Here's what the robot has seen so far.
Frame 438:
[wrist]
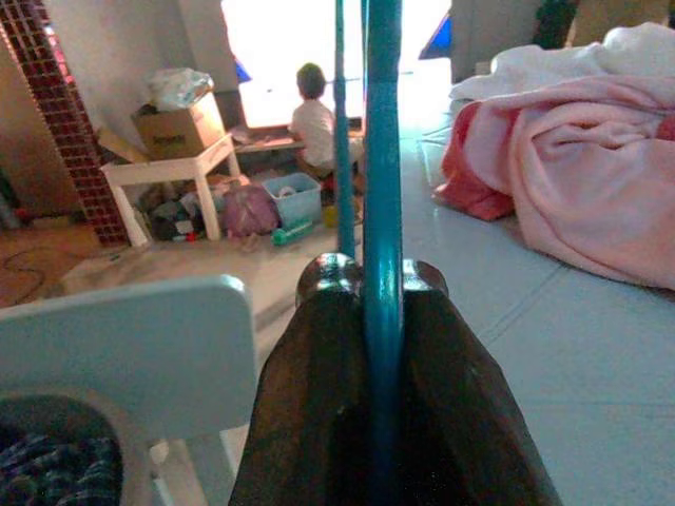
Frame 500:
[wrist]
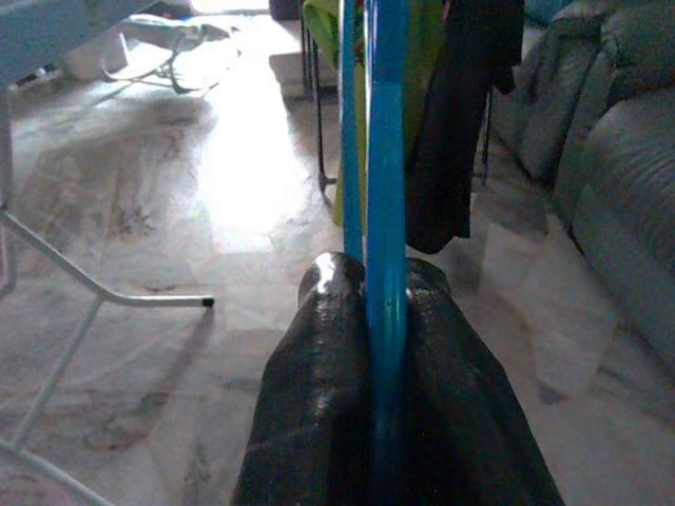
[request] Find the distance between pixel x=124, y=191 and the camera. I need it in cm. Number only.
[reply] 135.9
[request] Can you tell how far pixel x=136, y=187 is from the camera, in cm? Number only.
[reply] 138.5
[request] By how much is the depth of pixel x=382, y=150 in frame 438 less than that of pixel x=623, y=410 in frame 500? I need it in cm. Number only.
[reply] 77.9
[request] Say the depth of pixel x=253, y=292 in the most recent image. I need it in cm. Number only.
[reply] 105.2
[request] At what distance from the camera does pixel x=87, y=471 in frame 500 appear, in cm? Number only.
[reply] 75.2
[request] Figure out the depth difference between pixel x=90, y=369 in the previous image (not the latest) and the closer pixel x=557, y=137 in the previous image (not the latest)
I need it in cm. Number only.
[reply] 18.8
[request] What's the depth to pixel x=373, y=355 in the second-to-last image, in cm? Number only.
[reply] 6.7
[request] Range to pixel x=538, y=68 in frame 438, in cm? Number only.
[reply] 54.0
